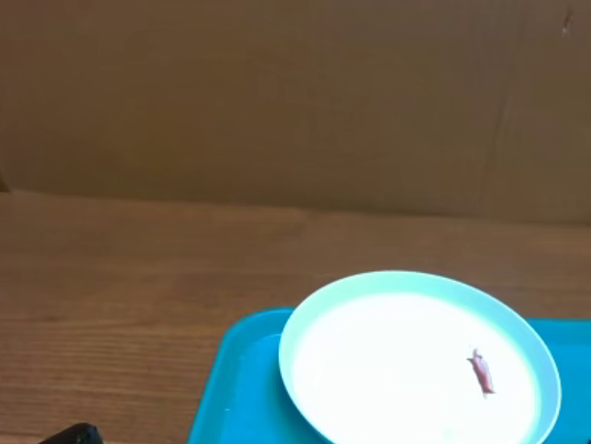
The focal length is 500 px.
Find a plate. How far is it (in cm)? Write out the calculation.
Position in the image: (419, 366)
Endpoints: (282, 374), (558, 374)
Apparent span = 558 - 282 = 276 px
Actual span: about 18.1 cm
Distance from the camera = focal length * actual span / apparent span = 500 * 18.1 / 276 = 32.8 cm
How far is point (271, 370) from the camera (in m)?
0.36
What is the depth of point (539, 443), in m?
0.28
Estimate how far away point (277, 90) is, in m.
0.55
